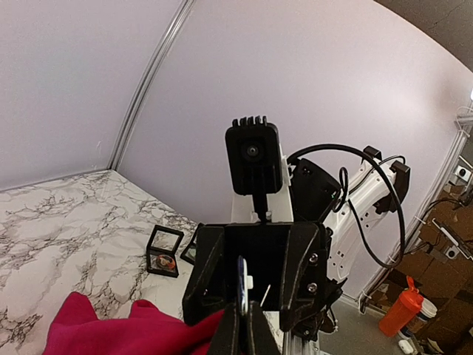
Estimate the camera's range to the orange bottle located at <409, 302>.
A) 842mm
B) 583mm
B
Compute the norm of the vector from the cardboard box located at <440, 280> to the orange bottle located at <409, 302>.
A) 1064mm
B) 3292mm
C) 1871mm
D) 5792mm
C
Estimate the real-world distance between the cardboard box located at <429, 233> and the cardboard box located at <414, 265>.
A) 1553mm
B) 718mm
A
